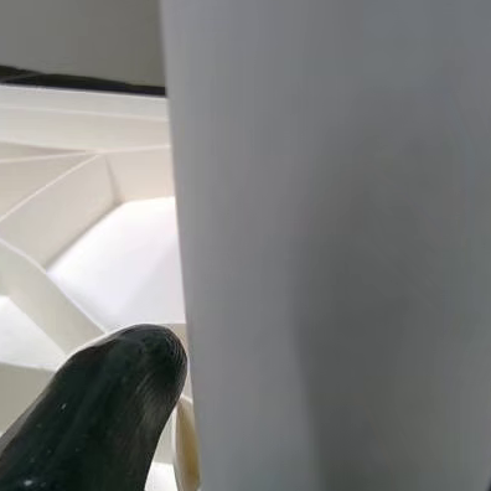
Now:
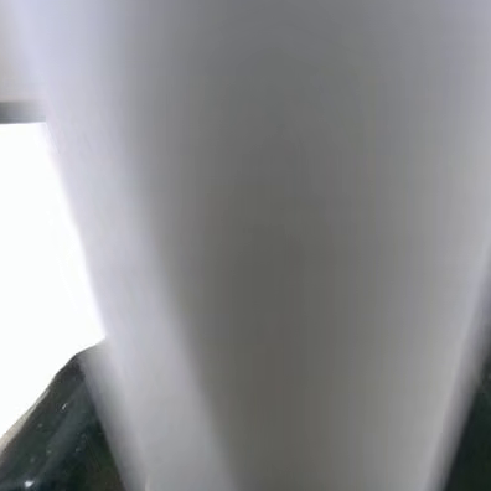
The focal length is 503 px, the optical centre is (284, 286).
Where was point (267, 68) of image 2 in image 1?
out of view
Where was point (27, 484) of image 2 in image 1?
on the gripper
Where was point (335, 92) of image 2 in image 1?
out of view
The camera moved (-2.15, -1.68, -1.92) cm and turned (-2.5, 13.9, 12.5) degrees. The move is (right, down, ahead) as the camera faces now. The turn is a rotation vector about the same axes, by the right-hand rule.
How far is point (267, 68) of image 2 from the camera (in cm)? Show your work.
Match in image 1: out of view, so can't triangulate
Estimated depth ≈ 5.4 cm
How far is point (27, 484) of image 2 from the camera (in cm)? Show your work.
Match in image 1: it moves with the camera, so can't triangulate
Estimated depth ≈ 5.4 cm
